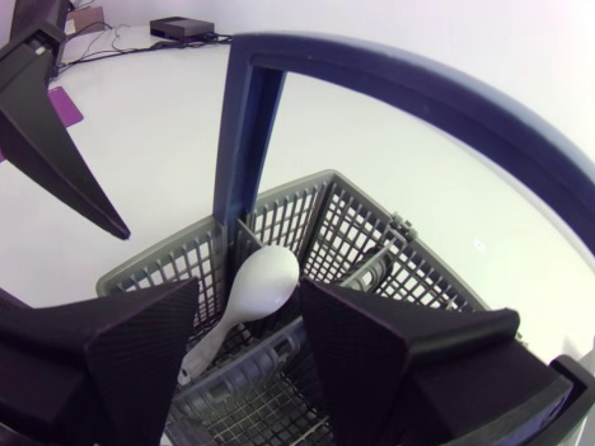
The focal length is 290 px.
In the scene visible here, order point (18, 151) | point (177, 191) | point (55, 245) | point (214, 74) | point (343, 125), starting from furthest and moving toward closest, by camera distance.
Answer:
point (214, 74), point (343, 125), point (177, 191), point (55, 245), point (18, 151)

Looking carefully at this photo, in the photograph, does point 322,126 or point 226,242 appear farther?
point 322,126

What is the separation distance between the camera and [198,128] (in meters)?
0.392

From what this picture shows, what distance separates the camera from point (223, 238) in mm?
140

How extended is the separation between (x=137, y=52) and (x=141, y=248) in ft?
2.284

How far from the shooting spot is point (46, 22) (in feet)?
0.225

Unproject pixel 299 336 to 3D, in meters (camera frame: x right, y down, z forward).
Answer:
(0.002, 0.053, 0.129)

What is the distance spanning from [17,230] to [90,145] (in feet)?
0.565

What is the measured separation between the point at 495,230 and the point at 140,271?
1.519 feet

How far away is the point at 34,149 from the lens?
6.5 centimetres

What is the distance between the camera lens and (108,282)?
10.2cm

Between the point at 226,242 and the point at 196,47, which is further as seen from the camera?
the point at 196,47

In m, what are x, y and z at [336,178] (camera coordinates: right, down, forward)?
(0.025, -0.028, 0.183)

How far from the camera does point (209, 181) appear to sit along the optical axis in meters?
0.323

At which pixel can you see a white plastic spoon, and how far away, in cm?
(263, 286), 12.0 cm

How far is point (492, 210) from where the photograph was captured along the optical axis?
41.0 cm

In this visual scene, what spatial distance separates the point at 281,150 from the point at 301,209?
223mm

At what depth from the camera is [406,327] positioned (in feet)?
0.174
